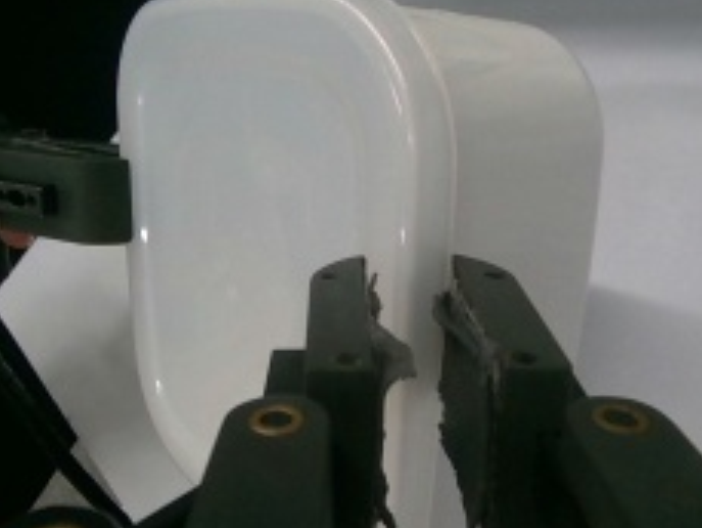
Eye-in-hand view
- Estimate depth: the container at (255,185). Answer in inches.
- The container at (255,185) lies at roughly 5.7 in from the camera.
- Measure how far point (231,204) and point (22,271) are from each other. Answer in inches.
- Going straight from point (231,204) to point (22,271) covers 14.8 in.
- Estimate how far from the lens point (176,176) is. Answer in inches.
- Point (176,176) lies at roughly 6.8 in from the camera.
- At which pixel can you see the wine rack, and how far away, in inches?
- I don't see the wine rack anywhere in the frame.
